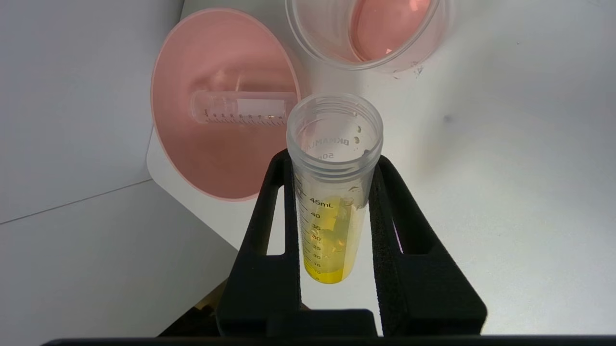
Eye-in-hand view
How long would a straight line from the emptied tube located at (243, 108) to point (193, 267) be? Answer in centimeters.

About 50.9 centimeters, straight-line.

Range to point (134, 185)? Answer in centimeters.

About 40.5 centimeters from the camera.

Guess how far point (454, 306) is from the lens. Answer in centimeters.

Somewhere near 6.5 centimeters.

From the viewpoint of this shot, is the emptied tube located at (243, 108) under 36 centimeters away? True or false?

true

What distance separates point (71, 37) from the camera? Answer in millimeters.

It's roughly 255 millimeters from the lens.

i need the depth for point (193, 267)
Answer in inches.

26.1 inches or so.

